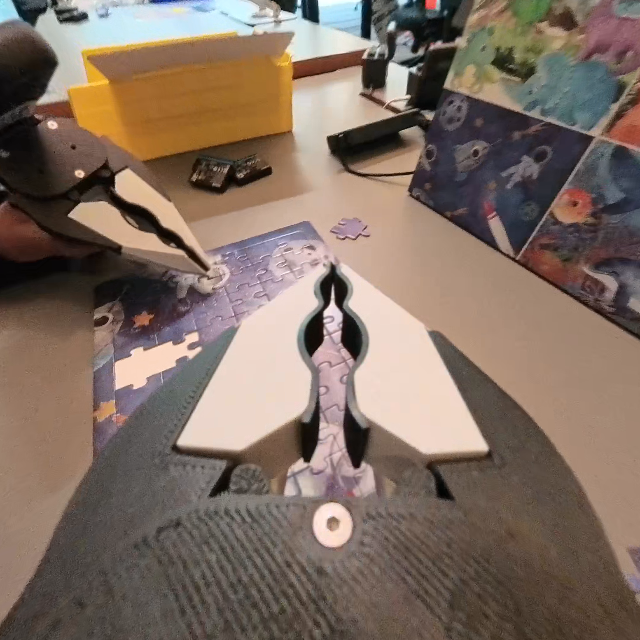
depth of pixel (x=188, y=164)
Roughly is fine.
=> 18 in.
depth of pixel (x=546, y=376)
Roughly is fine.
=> 9 in.
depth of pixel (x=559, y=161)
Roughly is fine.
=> 10 in.
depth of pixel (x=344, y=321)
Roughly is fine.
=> 4 in.
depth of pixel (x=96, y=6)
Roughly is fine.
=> 48 in.
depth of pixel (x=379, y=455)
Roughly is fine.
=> 3 in.
